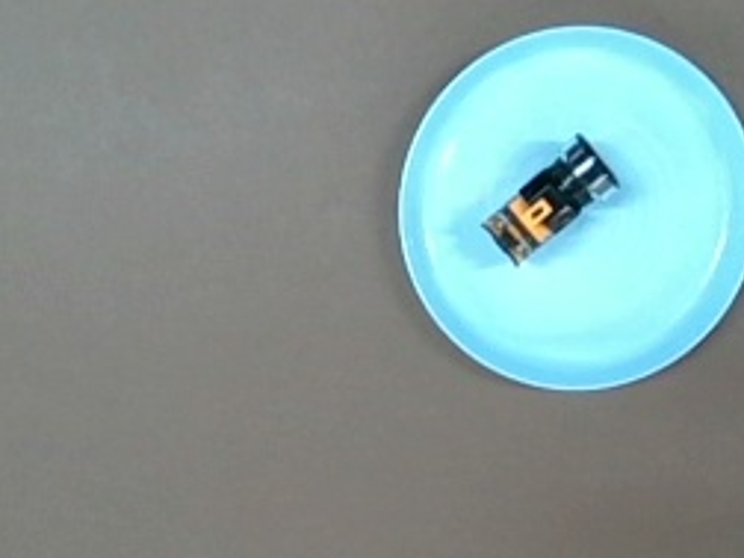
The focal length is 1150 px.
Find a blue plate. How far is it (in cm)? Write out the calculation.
Pixel: (642, 279)
Opposite edges: (580, 28), (580, 388)
Size in pixels = 388 - 28 = 360 px
Physical size ~ 18.6 cm
Distance = focal length * physical size / size in pixels = 1150 * 18.6 / 360 = 59.4 cm
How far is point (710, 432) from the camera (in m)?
0.631
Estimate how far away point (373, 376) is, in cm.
63.2
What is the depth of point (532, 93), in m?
0.593
